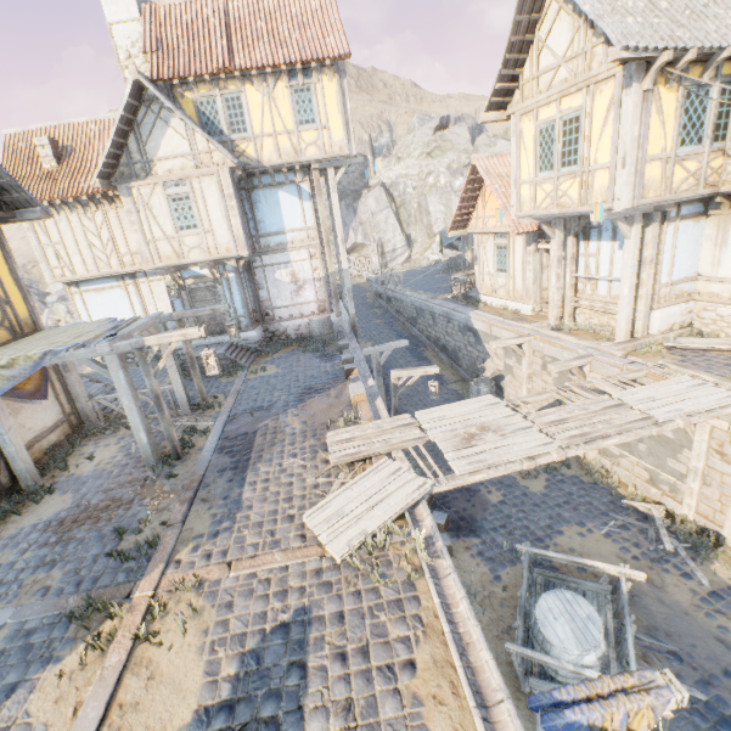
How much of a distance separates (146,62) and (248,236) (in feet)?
23.6

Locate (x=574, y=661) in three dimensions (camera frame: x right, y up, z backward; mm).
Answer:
(3022, -4274, -5703)

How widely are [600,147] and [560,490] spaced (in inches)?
355

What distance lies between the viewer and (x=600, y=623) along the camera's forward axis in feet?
19.3

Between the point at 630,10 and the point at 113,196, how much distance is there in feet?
54.2

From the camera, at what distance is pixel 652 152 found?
9.21 meters

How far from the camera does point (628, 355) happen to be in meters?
11.0

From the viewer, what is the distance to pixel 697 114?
9.28 metres

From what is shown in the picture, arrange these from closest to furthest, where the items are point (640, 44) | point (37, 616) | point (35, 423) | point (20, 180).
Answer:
point (37, 616) < point (640, 44) < point (35, 423) < point (20, 180)

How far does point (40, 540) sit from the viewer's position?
7052 mm

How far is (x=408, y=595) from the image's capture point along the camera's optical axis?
16.8 ft

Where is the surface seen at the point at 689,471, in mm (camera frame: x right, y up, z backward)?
(7580, -2481, -9272)

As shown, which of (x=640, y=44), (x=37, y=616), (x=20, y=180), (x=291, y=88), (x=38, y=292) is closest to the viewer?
(x=37, y=616)

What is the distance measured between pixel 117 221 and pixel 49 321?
119 ft

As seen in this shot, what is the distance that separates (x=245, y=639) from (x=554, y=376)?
38.2 ft

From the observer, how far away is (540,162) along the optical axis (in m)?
11.4

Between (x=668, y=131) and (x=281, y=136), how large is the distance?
38.3ft

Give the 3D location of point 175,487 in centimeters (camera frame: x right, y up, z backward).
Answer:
(-396, -254, -807)

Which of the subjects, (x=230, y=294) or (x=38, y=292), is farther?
(x=38, y=292)

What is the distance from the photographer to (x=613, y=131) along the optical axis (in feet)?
30.0

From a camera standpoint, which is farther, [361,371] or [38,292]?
[38,292]

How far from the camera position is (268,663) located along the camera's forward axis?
4.53m

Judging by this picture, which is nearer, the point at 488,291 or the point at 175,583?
the point at 175,583
